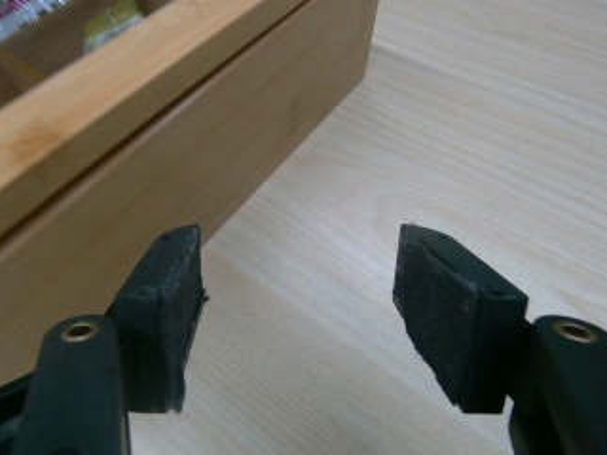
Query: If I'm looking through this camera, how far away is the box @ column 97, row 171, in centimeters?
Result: 11.0 centimeters
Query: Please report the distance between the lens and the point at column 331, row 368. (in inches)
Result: 6.2 inches
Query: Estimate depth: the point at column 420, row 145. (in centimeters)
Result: 22.0 centimeters
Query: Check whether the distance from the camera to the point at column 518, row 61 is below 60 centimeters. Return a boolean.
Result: True
